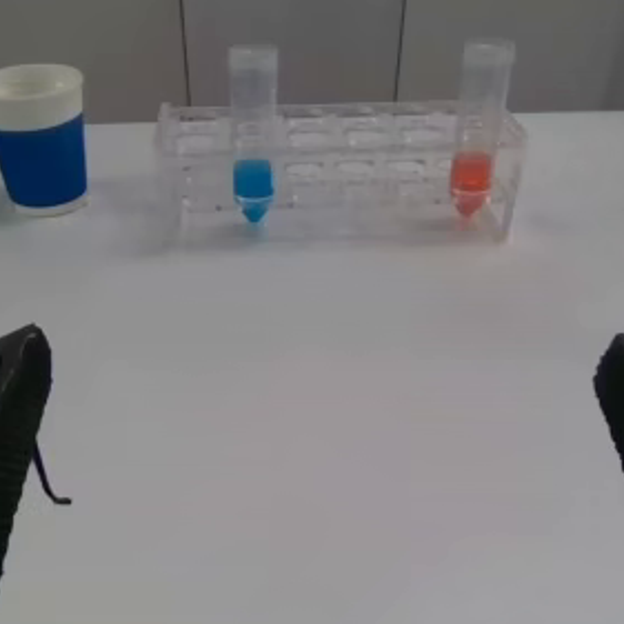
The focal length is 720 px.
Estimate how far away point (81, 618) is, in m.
0.28
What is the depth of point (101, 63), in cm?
129.8
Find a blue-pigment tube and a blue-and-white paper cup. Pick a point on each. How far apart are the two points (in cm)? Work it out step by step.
Blue-pigment tube: pixel (252, 58), depth ≈ 45.3 cm
Blue-and-white paper cup: pixel (25, 94), depth ≈ 51.9 cm
Difference across the image ≈ 16.5 cm
Depth difference = 51.9 - 45.3 = 6.6 cm
Straight-line distance = √(difference across the image² + depth difference²) = √(16.5² + 6.6²) = 17.8 cm
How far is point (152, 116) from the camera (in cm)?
138.6
